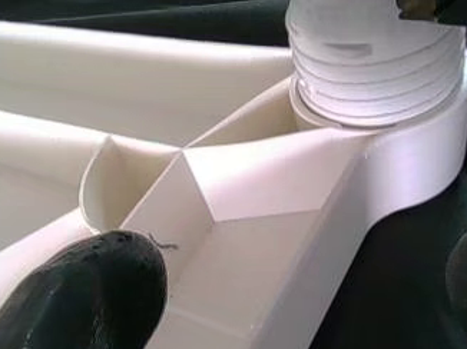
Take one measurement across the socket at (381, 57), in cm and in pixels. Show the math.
True span: about 5.5 cm
Edge pixels: (292, 57), (466, 57)
Span in pixels = 466 - 292 = 174 px
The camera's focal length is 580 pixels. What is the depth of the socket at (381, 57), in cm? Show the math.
Depth = focal length * true span / span in pixels = 580 * 5.5 / 174 = 18.3 cm
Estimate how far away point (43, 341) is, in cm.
6.5
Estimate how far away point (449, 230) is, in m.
0.203
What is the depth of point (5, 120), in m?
0.246
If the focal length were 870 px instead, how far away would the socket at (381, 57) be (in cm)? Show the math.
Depth = focal length * true span / span in pixels = 870 * 5.5 / 174 = 27.5 cm
